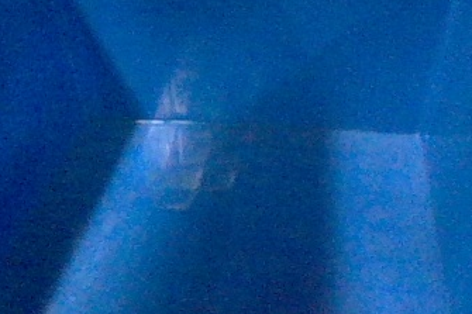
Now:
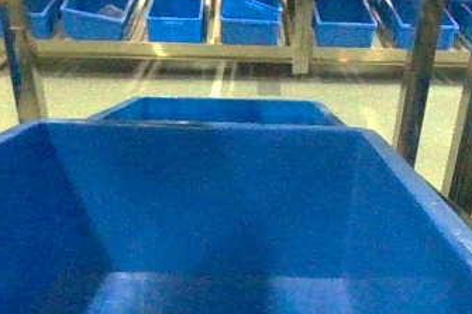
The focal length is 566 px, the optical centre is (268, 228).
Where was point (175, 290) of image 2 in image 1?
[216, 149]
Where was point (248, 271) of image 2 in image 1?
[304, 122]
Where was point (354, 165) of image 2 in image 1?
out of view
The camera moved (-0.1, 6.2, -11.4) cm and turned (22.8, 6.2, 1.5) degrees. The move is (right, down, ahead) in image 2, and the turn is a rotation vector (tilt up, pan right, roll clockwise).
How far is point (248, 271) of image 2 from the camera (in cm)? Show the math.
Match in image 1: (304, 122)
Lens distortion: small
With the camera's turn undone = (304, 122) rotated by (-22.8, -6.2, -1.5) degrees = (242, 350)
Shift in y = 350 - 271 = 79 px
Pixels from centre = 350 - 228 = 122 px
Depth = (focal length * move down - pixels from centre * move ahead) / shift = (566 * 6.2 - 122 * (-11.4)) / 79 = (3509.2 - (-1390.8)) / 79 = 4900 / 79 = 62.0 cm
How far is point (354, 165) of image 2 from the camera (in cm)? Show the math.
Match in image 1: out of view, so can't triangulate
Depth ~ 58.1 cm
